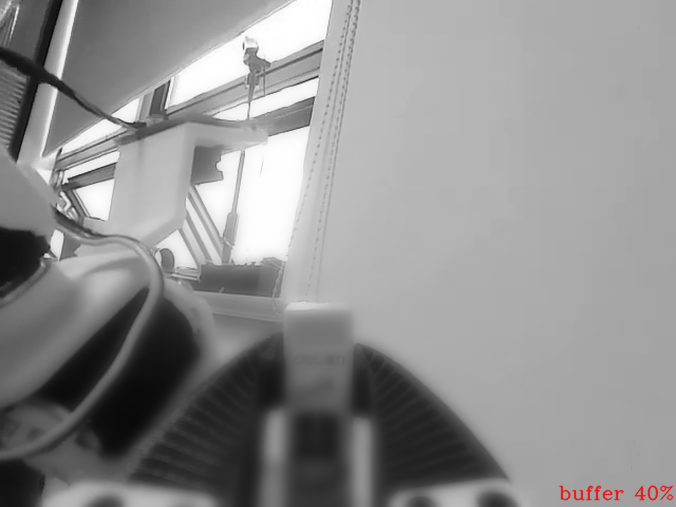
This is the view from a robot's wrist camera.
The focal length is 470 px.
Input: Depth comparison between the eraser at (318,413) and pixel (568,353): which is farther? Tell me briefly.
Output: Looks like pixel (568,353).
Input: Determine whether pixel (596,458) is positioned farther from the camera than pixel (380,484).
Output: Yes.
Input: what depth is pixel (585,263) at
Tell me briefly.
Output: About 43.4 centimetres.
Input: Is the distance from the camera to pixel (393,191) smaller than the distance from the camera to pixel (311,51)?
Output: Yes.
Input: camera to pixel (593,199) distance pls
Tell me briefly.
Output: Approximately 44.2 centimetres.
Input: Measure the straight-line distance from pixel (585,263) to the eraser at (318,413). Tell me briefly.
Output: 38.3 centimetres or so.
